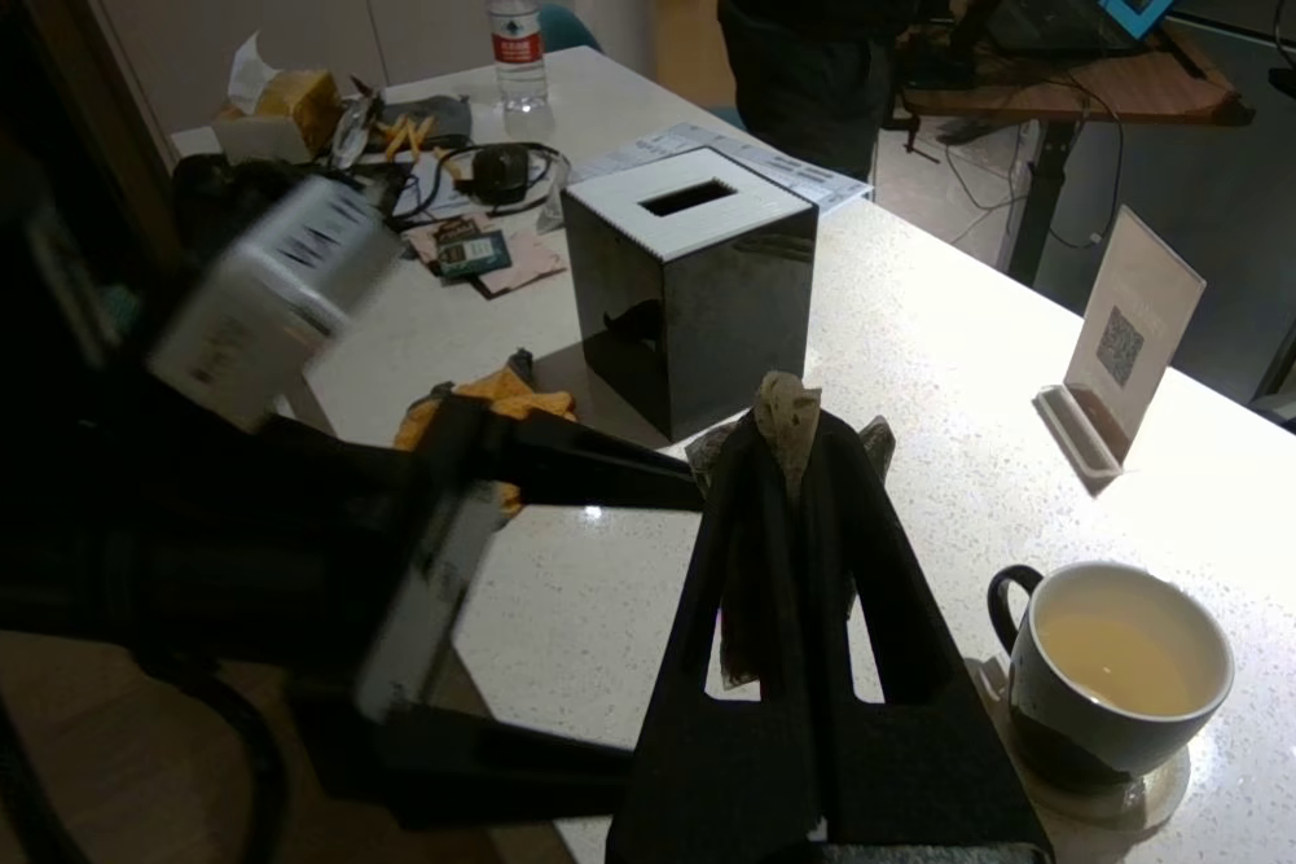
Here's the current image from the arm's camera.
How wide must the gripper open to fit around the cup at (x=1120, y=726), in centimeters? The cup at (x=1120, y=726): about 10.4 cm.
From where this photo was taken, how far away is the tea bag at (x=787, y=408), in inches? Close to 4.6 in.
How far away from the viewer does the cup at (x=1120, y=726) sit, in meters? About 0.358 m from the camera.
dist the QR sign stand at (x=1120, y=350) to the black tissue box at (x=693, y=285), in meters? I'd say 0.309 m.
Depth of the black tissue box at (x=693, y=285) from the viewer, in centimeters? Roughly 56.8 cm.
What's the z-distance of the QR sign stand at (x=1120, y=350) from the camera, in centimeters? The depth is 59.3 cm.
